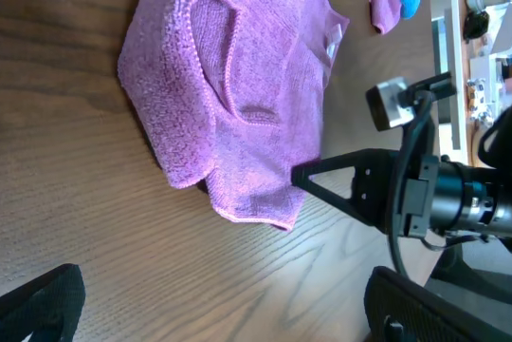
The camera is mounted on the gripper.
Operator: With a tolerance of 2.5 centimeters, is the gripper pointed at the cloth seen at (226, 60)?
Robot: No
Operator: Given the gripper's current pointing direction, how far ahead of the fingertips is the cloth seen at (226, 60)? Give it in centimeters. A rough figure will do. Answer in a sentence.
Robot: The cloth seen at (226, 60) lies ahead of the gripper tips, along the gripper axis, by 17 centimeters.
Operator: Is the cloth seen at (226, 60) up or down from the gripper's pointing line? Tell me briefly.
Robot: Move the gripper up.
